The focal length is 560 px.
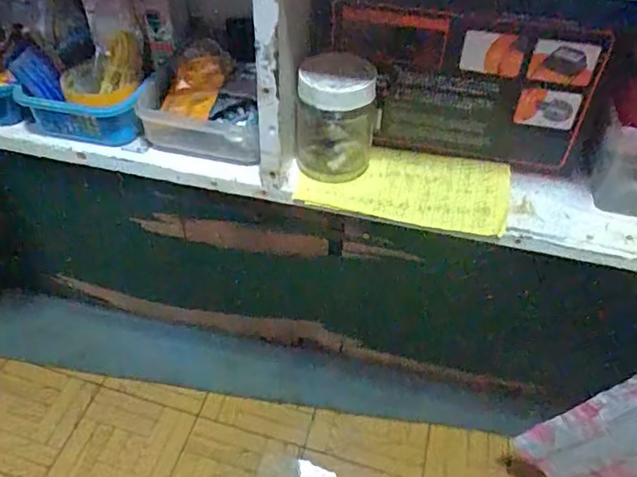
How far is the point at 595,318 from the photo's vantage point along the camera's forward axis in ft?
3.258

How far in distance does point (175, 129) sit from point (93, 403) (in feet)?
2.472

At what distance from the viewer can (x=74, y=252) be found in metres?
1.140

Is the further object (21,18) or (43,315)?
(43,315)

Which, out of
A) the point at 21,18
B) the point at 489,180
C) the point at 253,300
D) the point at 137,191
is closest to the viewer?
the point at 489,180

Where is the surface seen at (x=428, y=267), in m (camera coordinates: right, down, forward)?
(0.205, 0.054, 1.047)

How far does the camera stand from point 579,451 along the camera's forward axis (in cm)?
77.9

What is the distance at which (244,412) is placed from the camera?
1074 millimetres

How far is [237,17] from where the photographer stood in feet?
2.126

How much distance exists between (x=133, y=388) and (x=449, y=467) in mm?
622

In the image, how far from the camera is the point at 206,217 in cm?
96.8

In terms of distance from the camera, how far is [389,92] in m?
0.546

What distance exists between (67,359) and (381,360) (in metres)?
0.683

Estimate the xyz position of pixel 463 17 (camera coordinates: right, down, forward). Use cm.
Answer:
(12.1, -18.6, 47.0)

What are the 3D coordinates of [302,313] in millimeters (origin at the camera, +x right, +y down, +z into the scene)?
(-32, 152, 1130)

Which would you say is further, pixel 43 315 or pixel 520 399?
pixel 43 315

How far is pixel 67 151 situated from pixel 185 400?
2.121 feet

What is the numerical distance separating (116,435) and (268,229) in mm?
485

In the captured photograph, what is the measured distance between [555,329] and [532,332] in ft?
0.137

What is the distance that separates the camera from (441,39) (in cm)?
49.3

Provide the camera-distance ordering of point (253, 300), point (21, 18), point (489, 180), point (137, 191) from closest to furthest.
1. point (489, 180)
2. point (21, 18)
3. point (137, 191)
4. point (253, 300)

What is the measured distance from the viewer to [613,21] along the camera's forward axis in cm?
45.0
